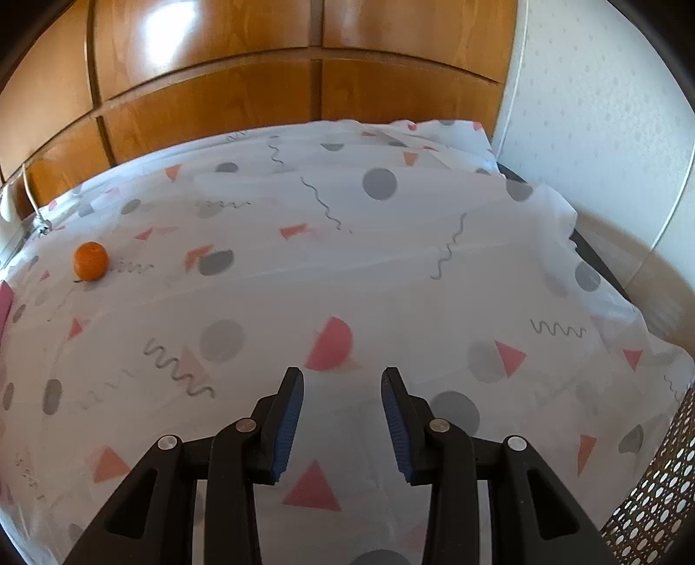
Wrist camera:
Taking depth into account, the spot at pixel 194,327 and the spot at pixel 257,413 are 9.9 cm apart.
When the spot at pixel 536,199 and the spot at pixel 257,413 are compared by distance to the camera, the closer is the spot at pixel 257,413.
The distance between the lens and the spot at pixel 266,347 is 14.8 cm.
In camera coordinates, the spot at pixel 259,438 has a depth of 7.3 cm.
